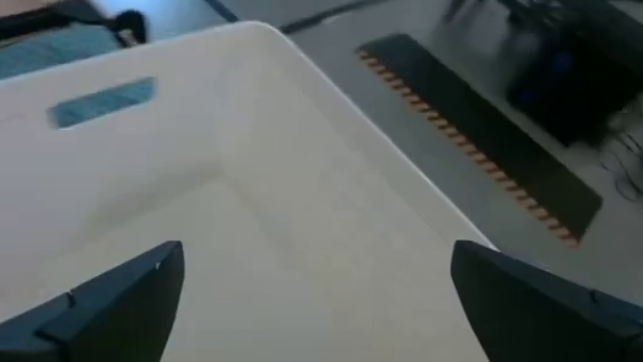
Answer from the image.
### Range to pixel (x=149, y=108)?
32.6 centimeters

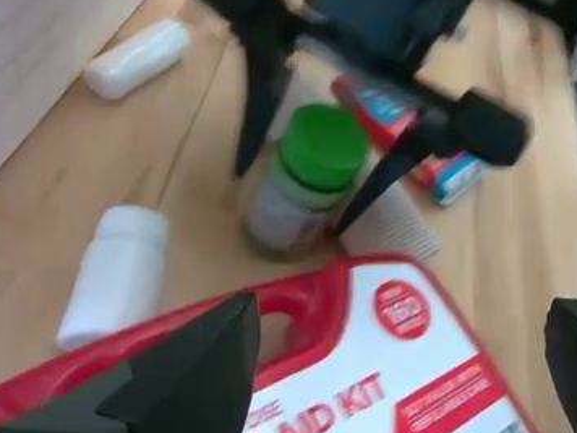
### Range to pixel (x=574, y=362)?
8.8 centimeters

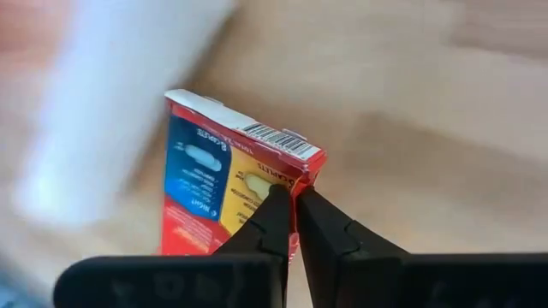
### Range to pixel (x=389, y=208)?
11.6 centimeters

